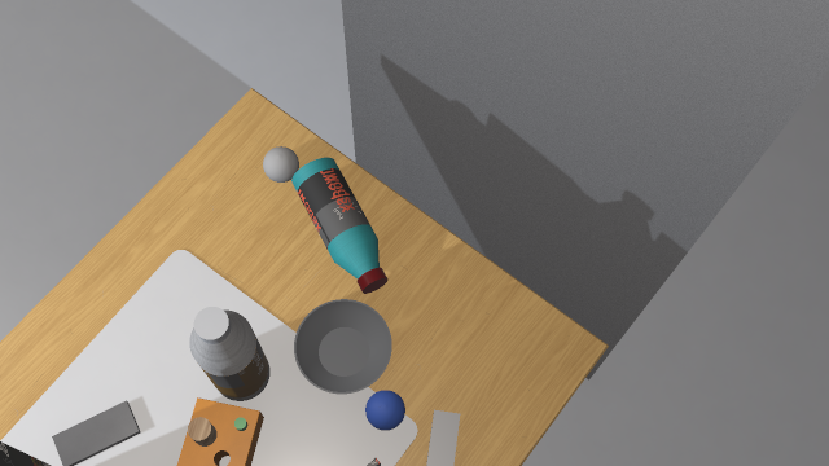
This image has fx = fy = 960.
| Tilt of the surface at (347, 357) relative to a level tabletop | 0 deg |
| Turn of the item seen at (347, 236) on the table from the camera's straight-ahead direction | 30 deg |
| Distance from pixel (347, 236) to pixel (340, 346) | 0.115 m |
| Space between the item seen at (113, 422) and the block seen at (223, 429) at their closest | 0.052 m |
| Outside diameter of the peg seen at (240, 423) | 0.012 m |
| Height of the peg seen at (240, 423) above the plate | 0.010 m |
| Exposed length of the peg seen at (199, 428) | 0.031 m |
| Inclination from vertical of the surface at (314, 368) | 46 deg |
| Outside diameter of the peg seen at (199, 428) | 0.022 m |
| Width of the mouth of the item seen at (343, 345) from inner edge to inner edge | 0.095 m |
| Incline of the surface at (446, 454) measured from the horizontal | 0 deg |
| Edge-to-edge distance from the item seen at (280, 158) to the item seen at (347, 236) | 0.008 m |
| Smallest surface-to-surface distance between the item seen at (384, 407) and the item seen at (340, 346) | 0.009 m |
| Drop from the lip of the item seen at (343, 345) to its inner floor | 0.023 m |
